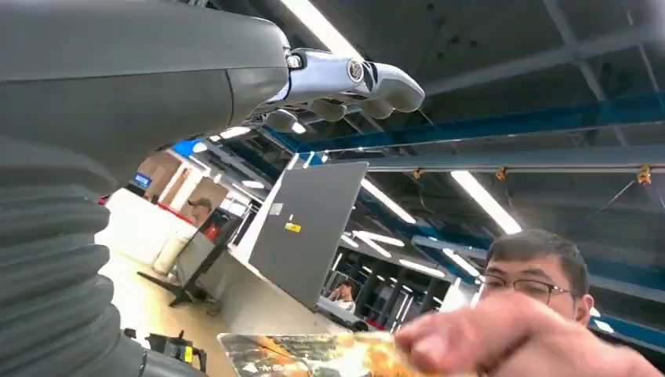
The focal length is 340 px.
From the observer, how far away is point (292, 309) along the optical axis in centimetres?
78.2
